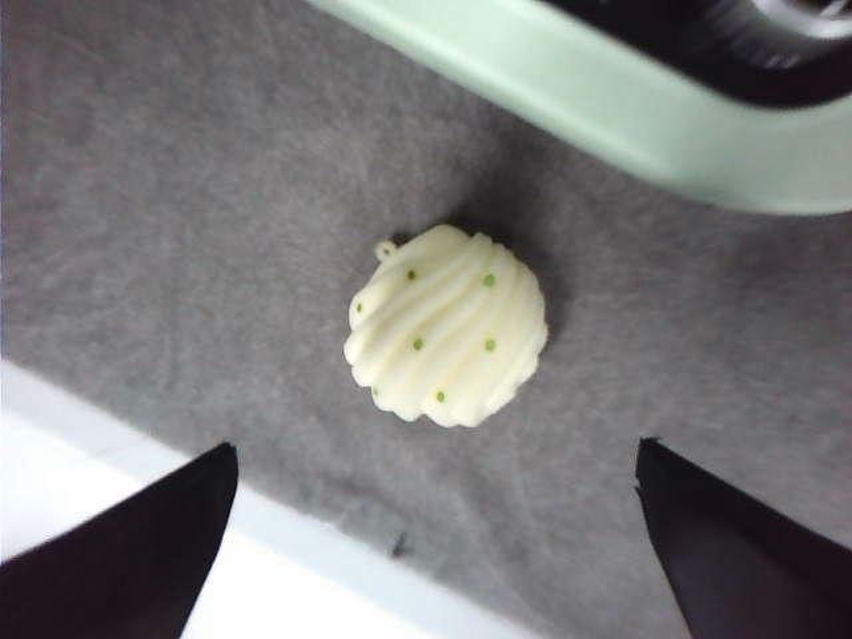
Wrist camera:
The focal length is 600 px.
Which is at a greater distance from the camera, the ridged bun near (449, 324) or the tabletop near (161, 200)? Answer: The tabletop.
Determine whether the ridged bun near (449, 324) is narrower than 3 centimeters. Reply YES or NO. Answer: NO
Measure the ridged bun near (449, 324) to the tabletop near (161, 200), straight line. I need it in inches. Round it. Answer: Straight line: 4 inches.
